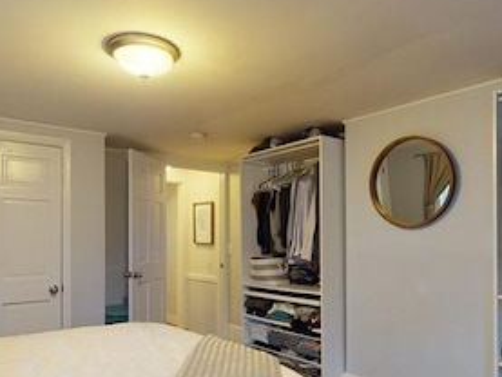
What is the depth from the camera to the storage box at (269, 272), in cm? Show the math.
Edge pixels: (246, 272), (287, 275)
Real span across the view ≈ 36.0 cm
Span in the image = √((287 − 246)² + (275 − 272)²) = 41 px
Focal length ≈ 430 px
Depth = focal length × real span / span in the image = 430 × 36.0 / 41 = 377.6 cm
